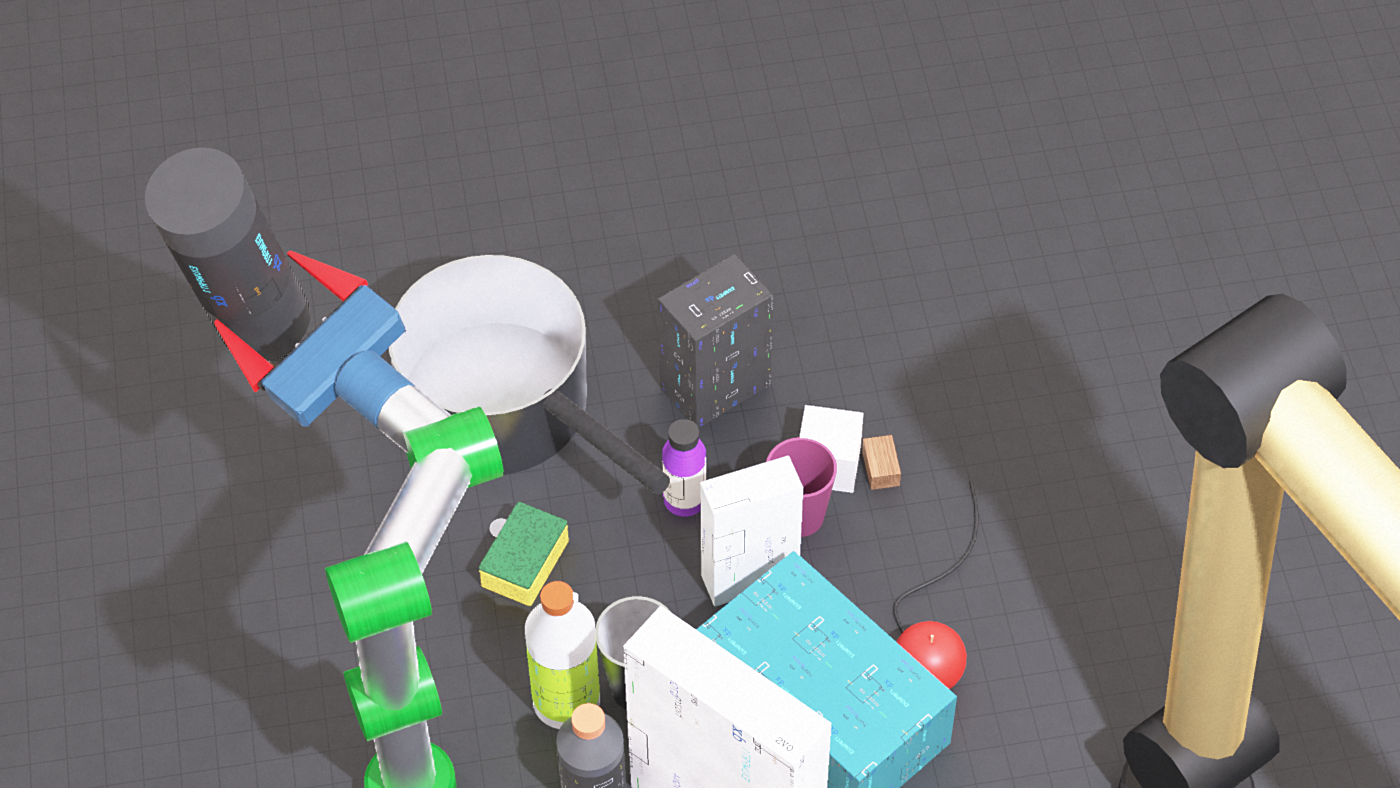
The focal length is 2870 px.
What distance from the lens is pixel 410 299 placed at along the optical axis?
2.943 metres

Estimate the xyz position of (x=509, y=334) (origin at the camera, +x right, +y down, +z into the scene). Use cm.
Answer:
(-20.2, -6.3, 304.0)

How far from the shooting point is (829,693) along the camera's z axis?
2.691 meters

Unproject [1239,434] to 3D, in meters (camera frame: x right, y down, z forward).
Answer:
(0.408, 0.031, 2.168)

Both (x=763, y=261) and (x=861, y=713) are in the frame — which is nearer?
(x=861, y=713)

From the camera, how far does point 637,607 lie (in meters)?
2.744

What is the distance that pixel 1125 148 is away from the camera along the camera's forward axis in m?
3.185

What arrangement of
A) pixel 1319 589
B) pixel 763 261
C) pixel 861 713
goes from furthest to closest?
pixel 763 261, pixel 1319 589, pixel 861 713

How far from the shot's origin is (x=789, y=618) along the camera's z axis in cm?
273.7

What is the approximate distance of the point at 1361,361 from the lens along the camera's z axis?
3020 mm

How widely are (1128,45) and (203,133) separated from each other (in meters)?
1.051

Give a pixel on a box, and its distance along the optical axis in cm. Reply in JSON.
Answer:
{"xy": [713, 717], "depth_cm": 249.5}

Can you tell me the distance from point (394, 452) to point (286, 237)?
311 mm

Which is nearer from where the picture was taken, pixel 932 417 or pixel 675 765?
pixel 675 765

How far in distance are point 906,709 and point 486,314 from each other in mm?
667

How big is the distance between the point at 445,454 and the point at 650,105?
33.71 inches

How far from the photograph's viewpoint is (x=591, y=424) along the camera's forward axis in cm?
282.7

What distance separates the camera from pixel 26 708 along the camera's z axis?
2794mm
